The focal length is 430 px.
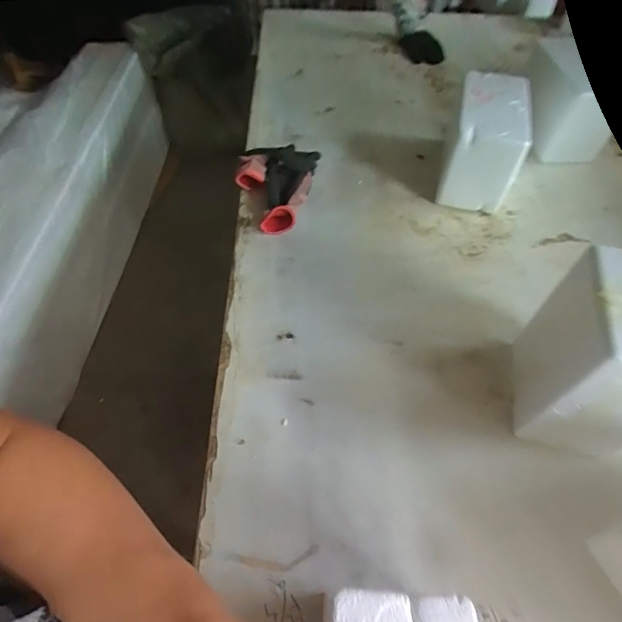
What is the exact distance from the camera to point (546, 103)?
794mm

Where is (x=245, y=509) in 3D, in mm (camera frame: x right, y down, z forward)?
(-81, 245, 534)

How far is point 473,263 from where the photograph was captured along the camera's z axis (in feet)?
2.411

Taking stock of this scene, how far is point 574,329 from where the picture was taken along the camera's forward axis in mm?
470

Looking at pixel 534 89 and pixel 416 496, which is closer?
pixel 416 496

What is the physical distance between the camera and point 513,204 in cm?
80.5

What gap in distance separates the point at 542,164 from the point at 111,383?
1403 millimetres

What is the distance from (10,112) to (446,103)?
117.0 centimetres

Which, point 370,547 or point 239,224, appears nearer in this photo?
point 370,547

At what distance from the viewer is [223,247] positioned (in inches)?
57.37

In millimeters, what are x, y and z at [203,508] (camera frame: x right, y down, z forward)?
(-127, 235, 513)

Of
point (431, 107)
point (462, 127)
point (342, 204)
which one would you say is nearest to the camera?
point (462, 127)

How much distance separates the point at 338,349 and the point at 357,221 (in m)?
0.247

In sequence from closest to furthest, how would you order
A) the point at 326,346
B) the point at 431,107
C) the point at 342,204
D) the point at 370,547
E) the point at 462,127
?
the point at 370,547
the point at 326,346
the point at 462,127
the point at 342,204
the point at 431,107

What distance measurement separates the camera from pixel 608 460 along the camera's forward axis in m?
0.534

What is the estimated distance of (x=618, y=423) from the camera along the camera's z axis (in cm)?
46.7

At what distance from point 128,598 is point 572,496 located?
514 mm

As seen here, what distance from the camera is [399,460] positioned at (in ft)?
1.844

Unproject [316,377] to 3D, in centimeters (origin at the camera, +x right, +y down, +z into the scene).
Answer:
(0.8, 9.3, 61.0)

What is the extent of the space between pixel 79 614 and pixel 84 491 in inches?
2.37

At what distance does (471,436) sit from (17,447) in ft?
1.658

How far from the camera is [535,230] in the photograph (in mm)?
778

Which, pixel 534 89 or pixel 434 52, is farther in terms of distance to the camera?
pixel 434 52
